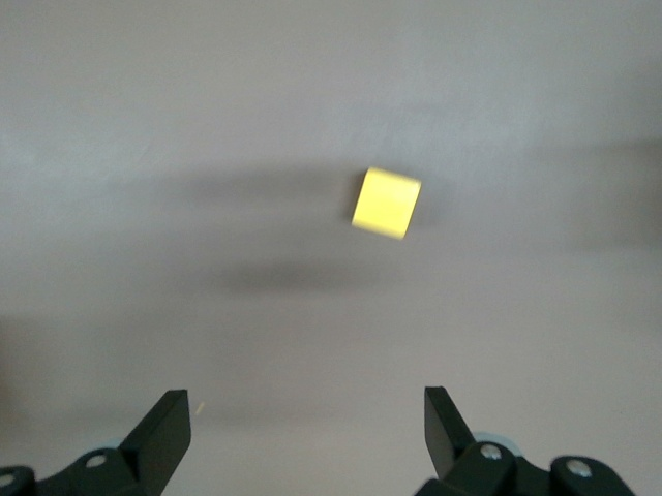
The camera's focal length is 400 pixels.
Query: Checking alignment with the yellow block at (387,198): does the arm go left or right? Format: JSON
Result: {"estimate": "right"}
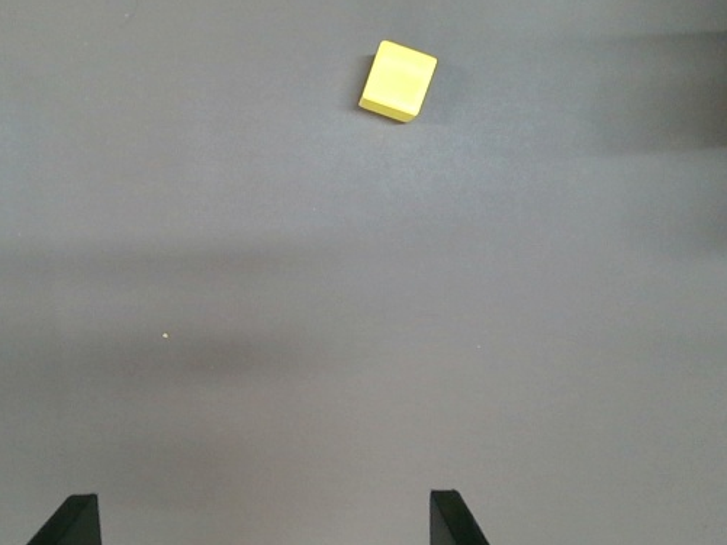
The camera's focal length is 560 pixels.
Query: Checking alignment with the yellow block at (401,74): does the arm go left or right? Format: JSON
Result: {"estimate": "right"}
